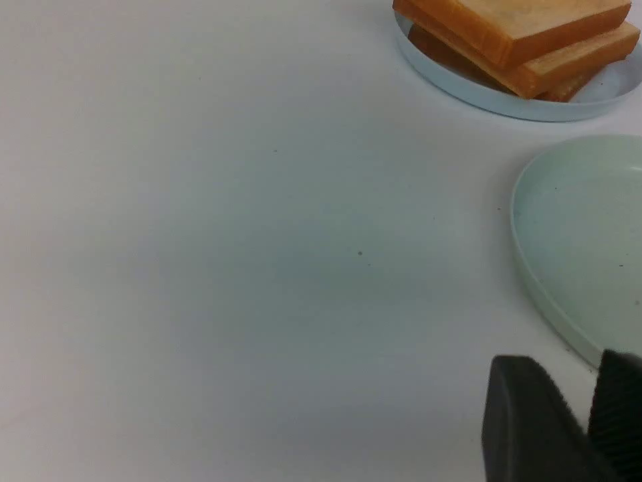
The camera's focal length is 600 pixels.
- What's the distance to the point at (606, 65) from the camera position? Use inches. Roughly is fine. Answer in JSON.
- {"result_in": 17}
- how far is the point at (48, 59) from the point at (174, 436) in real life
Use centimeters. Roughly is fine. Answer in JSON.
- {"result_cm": 26}
